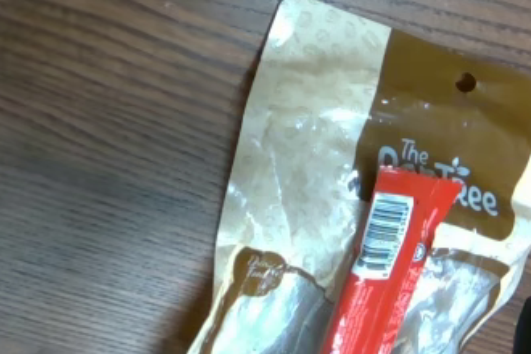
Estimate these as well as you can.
fingertip approach offset of the brown-and-white snack pouch at pixel (367, 98): 11.5 cm
the barcode at pixel (393, 205) lateral offset from jaws: right by 5.9 cm
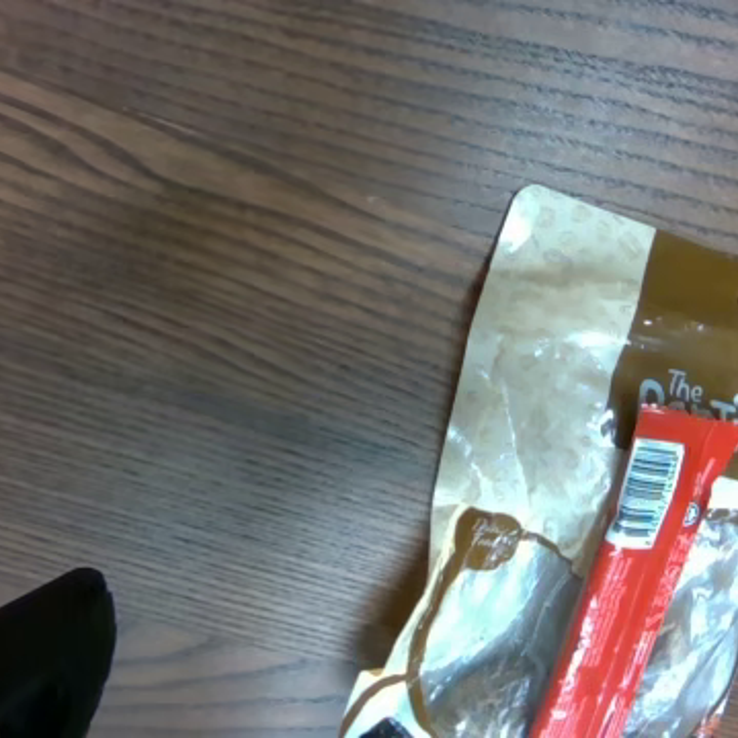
fingertip approach offset of the brown-and-white snack pouch at pixel (626, 318): 11.5 cm
the brown-and-white snack pouch at pixel (626, 318) lateral offset from jaws: right by 5.2 cm
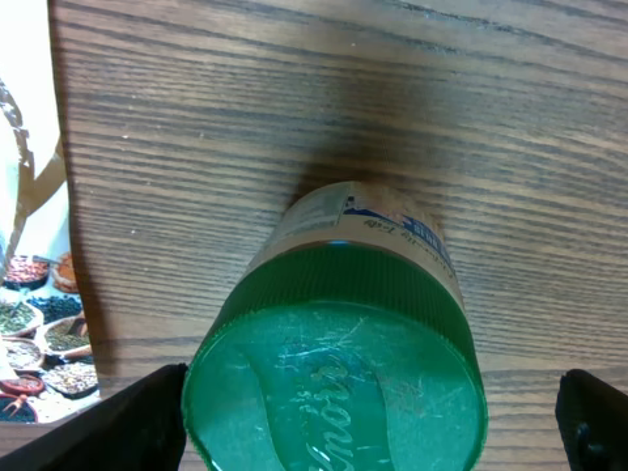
the green cap at pixel (334, 386) lateral offset from jaws: left by 0.8 cm
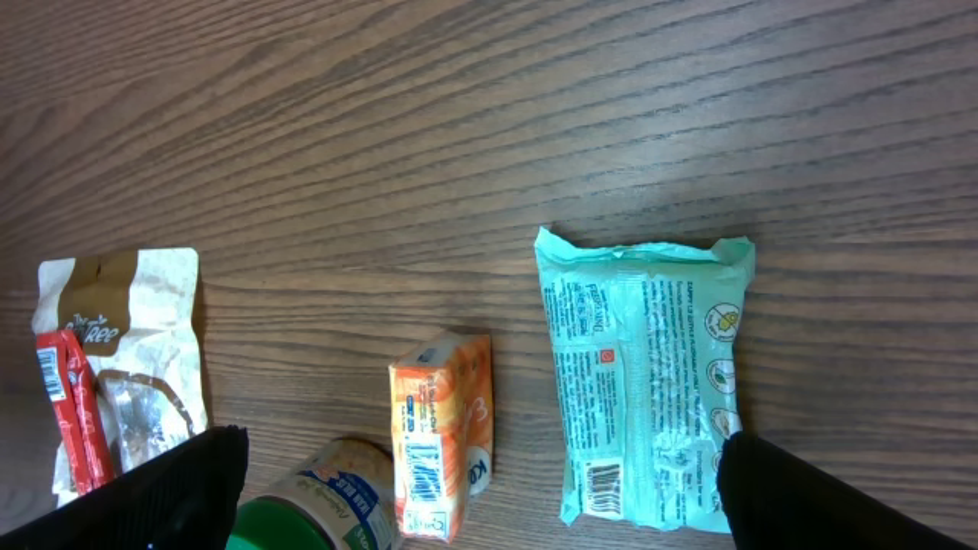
the tan plastic snack pouch at pixel (116, 297) lateral offset from jaws: left by 22.5 cm
